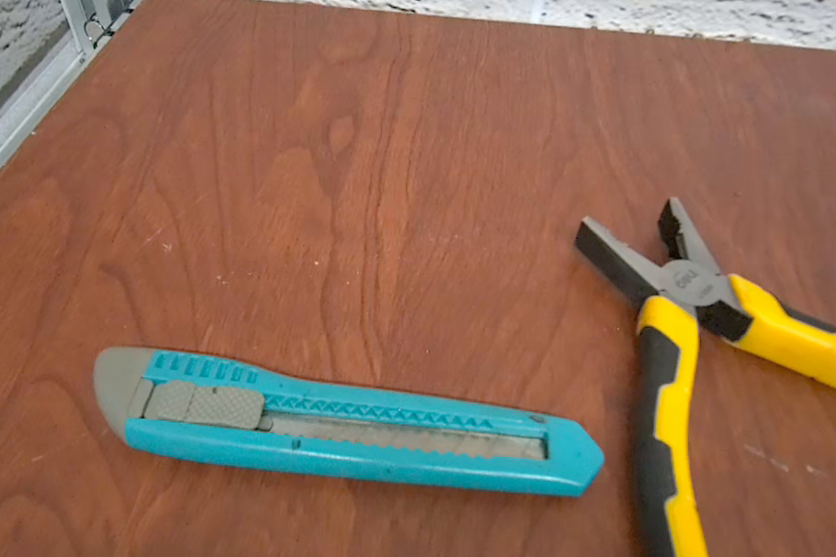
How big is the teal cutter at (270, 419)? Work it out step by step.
Physical size ≈ 15.6 cm
Edges: (95, 391), (596, 472)
Size in pixels = √((596 − 95)² + (472 − 391)²) = 508 px
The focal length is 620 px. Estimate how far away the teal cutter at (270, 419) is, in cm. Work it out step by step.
Depth = focal length × physical size / size in pixels = 620 × 15.6 / 508 = 19.0 cm
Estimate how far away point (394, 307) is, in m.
0.232
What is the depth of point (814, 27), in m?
0.371
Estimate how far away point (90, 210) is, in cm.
26.9
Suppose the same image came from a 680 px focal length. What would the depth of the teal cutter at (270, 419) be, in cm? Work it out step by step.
Depth = focal length × physical size / size in pixels = 680 × 15.6 / 508 = 20.9 cm
